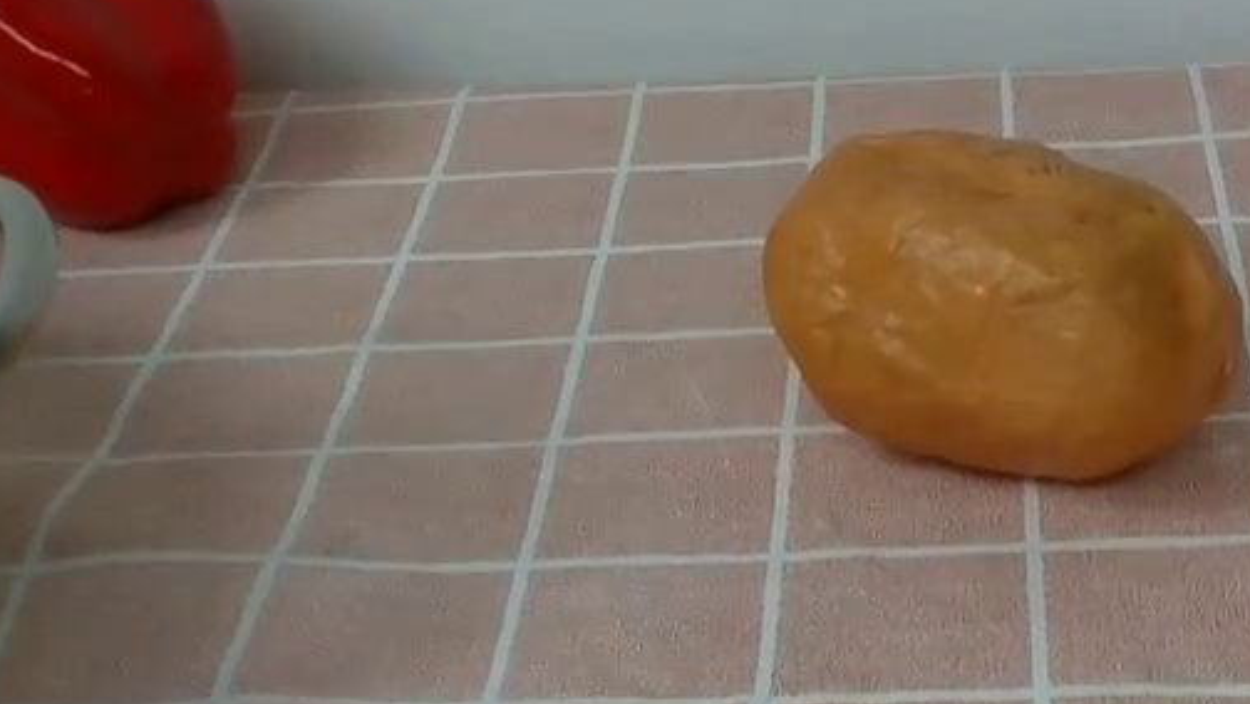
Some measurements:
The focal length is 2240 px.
Suppose a robot drags the potato a little to the left. Relative to the image, is that toward the centre or away from the centre?
toward the centre
Which way should the camera pan to bring the potato to the middle of the frame: left or right?
right
